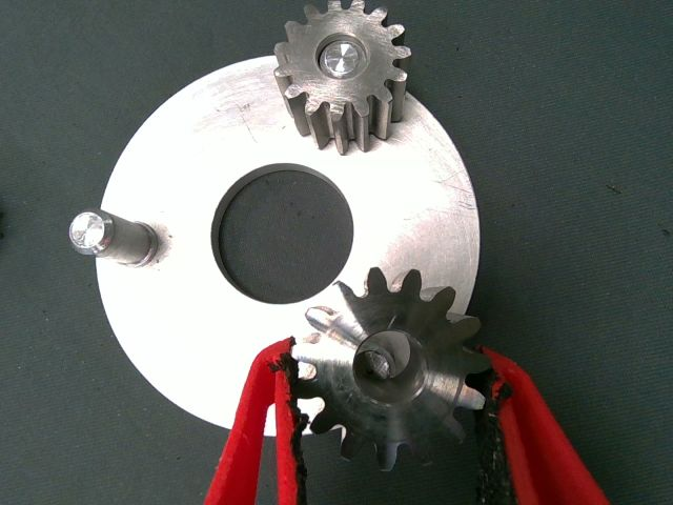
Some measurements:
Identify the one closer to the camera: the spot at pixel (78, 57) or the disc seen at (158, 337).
The disc seen at (158, 337).

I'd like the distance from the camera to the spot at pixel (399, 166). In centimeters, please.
~14.3 cm.

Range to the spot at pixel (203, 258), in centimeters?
~14.1 cm.

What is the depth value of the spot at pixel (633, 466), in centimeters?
~13.3 cm.

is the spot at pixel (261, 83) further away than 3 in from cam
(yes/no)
Yes.

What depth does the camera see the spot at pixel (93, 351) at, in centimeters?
~14.6 cm.

